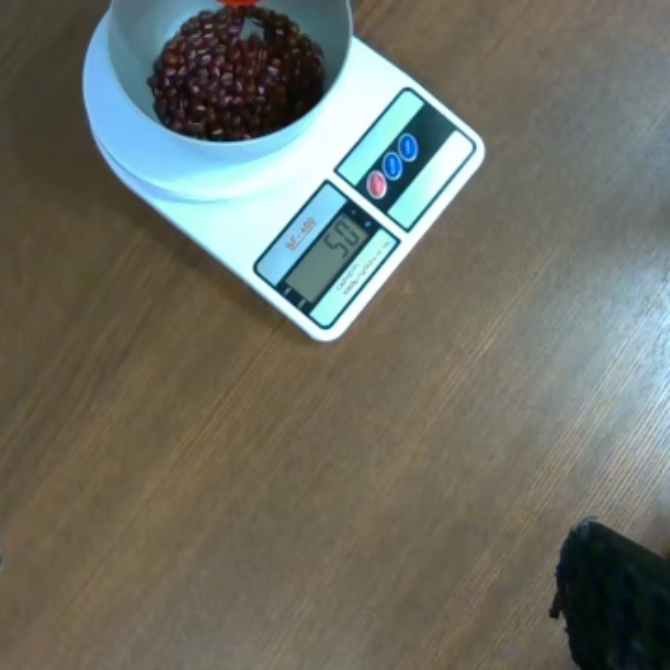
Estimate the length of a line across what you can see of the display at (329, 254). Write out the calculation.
True size ≈ 5.1 cm
Endpoints: (298, 293), (354, 224)
Size in pixels = √((354 - 298)² + (293 - 224)²) = 89 px
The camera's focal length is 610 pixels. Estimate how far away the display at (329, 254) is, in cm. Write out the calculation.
Depth = focal length · true size / size in pixels = 610 · 5.1 / 89 = 35.0 cm
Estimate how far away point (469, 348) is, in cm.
35.0
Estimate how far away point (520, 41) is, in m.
0.38
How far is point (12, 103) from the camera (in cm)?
38.2
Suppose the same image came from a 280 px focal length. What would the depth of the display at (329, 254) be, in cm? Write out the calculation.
Depth = focal length · true size / size in pixels = 280 · 5.1 / 89 = 16.0 cm
